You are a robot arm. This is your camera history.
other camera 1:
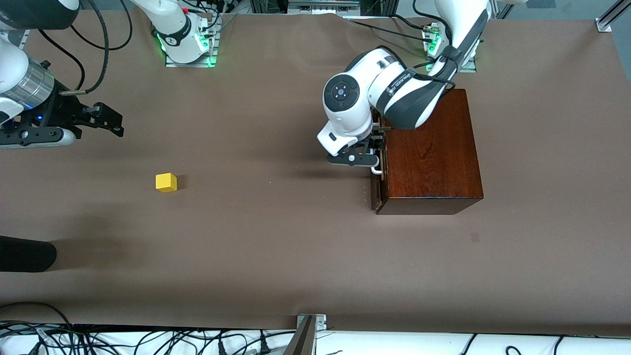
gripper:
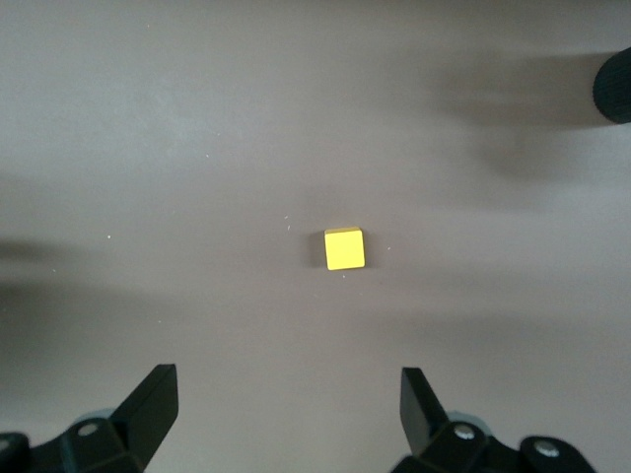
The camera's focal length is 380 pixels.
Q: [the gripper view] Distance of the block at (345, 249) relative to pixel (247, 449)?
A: 37.6 cm
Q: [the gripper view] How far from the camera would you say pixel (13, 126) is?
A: 54.1 cm
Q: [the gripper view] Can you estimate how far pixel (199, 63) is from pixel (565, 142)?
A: 51.9 cm
